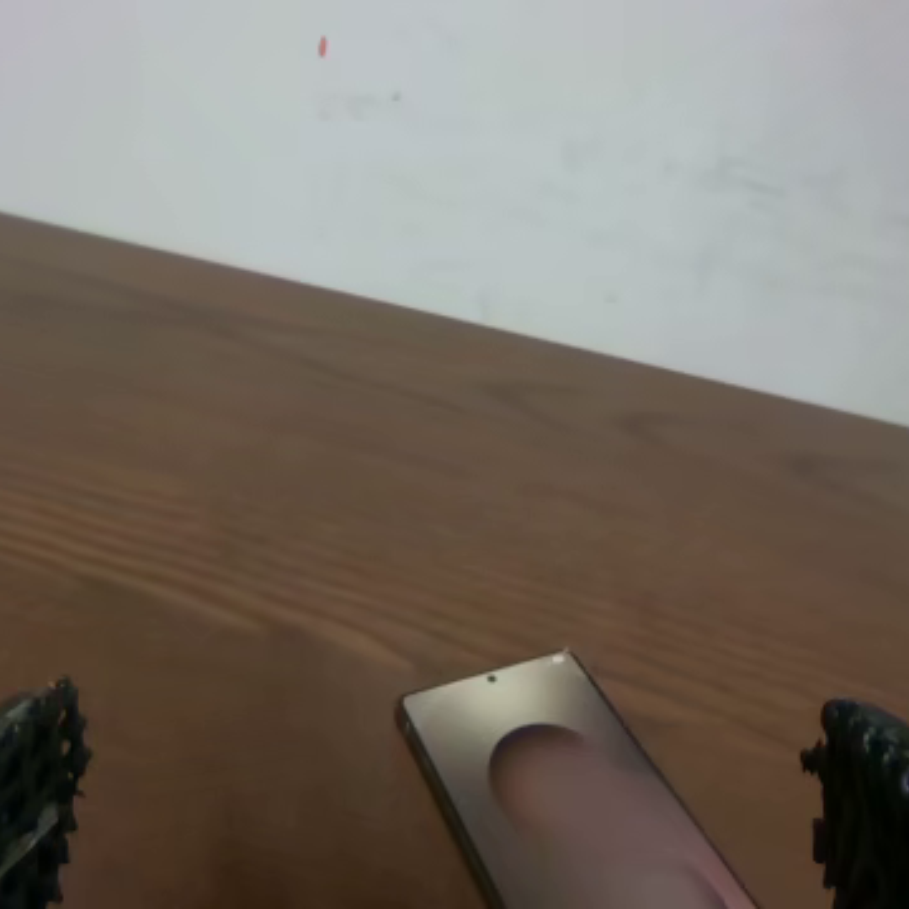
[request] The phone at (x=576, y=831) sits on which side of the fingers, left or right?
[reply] right
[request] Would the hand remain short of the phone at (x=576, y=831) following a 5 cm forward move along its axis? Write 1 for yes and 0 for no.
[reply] 1
